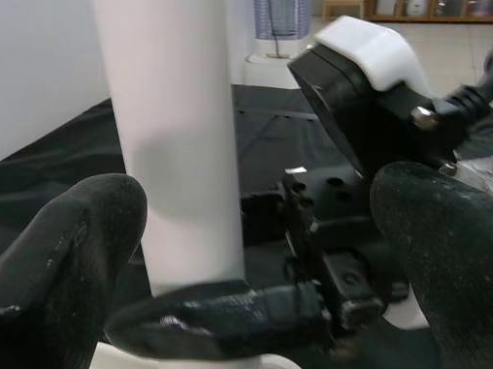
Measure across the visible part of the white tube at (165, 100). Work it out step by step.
Actual size ≈ 3.5 cm
Opposite edges: (114, 108), (229, 91)
Size in the image = sqrt((229 - 114)^2 + (108 - 91)^2) = 116 px
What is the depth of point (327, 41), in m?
0.133
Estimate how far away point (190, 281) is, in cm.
13.5
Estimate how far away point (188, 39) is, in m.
0.105
